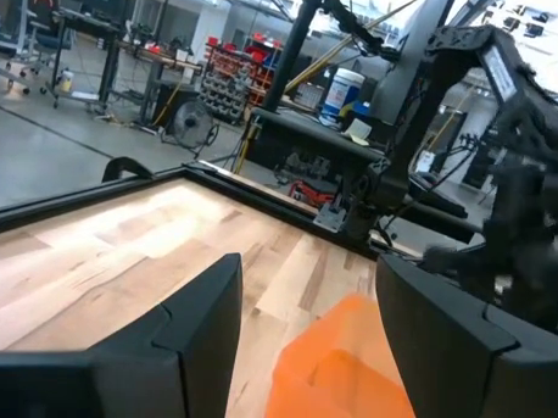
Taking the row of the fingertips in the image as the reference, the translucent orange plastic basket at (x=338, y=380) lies below it.
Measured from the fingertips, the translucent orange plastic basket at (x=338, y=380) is 331 mm away.
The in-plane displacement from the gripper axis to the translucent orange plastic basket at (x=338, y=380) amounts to 52 mm right and 247 mm down.
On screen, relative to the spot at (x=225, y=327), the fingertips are higher.
